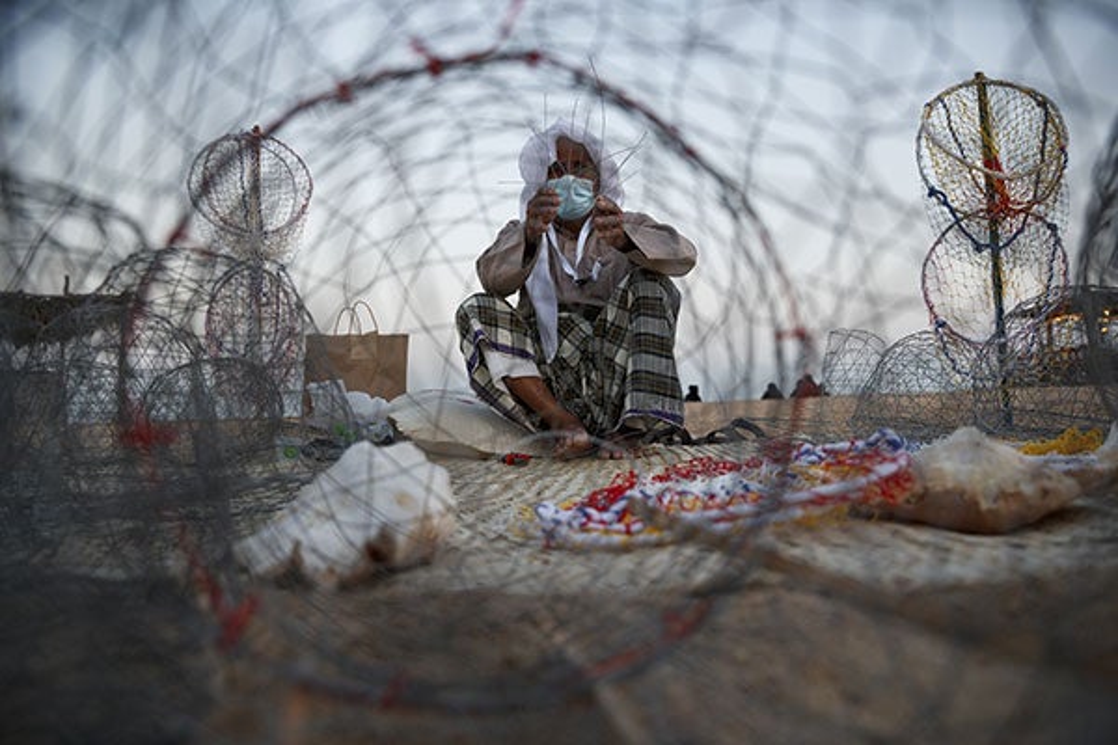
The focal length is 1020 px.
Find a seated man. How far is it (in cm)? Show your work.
Location: (576, 306)
Opposite edges: (561, 120), (587, 451)
Apparent span = √((587 − 561)² + (451 − 120)²) = 332 px
Actual span ≈ 87.9 cm
Depth = focal length × actual span ÷ apparent span = 1020 × 87.9 ÷ 332 = 270.1 cm
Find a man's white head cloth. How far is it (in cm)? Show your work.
Location: (546, 157)
Opposite edges: (520, 157), (615, 164)
Apparent span = √((615 − 520)² + (164 − 157)²) = 95 px
Actual span ≈ 24.3 cm
Depth = focal length × actual span ÷ apparent span = 1020 × 24.3 ÷ 95 = 260.9 cm
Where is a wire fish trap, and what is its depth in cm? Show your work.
Location: (992, 159)
Opposite edges: (964, 82), (1018, 230)
Apparent span = √((1018 − 964)² + (230 − 82)²) = 158 px
Actual span ≈ 48.9 cm
Depth = focal length × actual span ÷ apparent span = 1020 × 48.9 ÷ 158 = 315.7 cm
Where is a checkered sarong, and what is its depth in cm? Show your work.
Location: (587, 356)
Opposite edges: (463, 351), (673, 358)
Apparent span = √((673 − 463)² + (358 − 351)²) = 210 px
Actual span ≈ 55.9 cm
Depth = focal length × actual span ÷ apparent span = 1020 × 55.9 ÷ 210 = 271.5 cm
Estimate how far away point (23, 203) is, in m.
1.613
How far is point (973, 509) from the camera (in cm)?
158.4
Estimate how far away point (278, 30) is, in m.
1.534
